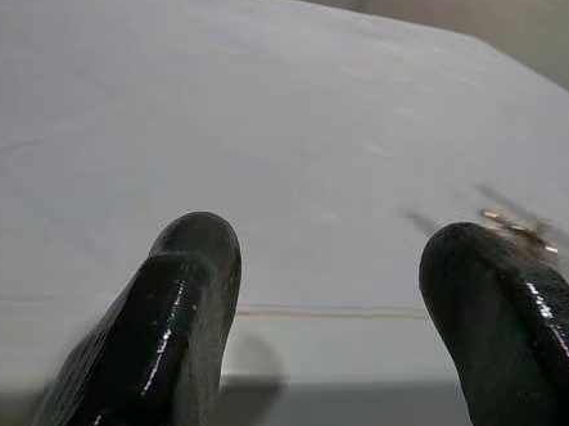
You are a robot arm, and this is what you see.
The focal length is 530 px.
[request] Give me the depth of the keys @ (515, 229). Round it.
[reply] Depth: 0.30m.
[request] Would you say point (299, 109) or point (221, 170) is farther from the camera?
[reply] Point (299, 109) is deeper.
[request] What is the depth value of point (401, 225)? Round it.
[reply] 0.28m from the camera.
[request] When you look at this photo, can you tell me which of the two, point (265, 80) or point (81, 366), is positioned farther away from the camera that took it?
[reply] Point (265, 80) is more distant.
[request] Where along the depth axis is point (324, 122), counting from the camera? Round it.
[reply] I'd say 0.40m.
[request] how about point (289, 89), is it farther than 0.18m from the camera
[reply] yes
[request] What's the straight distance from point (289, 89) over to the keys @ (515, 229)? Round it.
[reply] Estimated: 0.23m.
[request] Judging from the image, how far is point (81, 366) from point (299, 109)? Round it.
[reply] The distance is about 0.36m.
